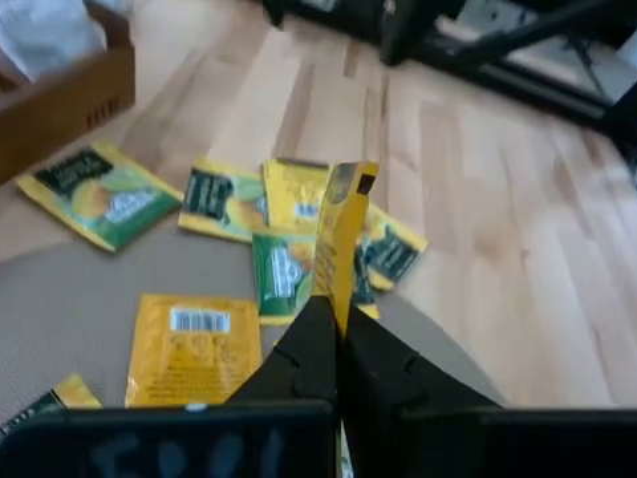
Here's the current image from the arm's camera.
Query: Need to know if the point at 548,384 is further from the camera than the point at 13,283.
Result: Yes
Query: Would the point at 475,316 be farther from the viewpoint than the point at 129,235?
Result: Yes
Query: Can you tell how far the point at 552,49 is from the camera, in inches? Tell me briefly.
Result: That's 26 inches.
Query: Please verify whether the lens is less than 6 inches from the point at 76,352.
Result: No
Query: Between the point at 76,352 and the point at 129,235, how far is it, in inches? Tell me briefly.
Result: Close to 3 inches.
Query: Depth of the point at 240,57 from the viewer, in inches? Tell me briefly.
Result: The camera is 16 inches from the point at 240,57.
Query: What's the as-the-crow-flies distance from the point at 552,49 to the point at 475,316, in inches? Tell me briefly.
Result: Roughly 22 inches.
